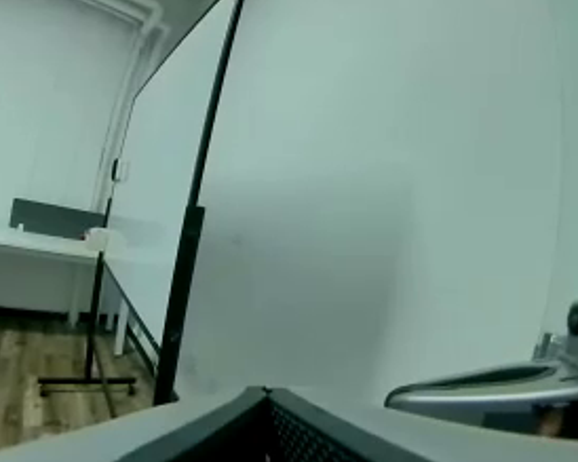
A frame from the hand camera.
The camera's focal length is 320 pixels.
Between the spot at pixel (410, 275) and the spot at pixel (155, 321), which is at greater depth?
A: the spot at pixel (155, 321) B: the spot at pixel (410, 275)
B

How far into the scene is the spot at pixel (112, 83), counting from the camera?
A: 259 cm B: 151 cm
A

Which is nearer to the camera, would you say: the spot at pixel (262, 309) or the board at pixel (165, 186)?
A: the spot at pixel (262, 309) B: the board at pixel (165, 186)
B

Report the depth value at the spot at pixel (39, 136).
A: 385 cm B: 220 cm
B

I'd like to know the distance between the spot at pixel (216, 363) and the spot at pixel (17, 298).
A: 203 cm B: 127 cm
A

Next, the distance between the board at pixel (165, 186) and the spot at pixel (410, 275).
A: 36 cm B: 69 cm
B

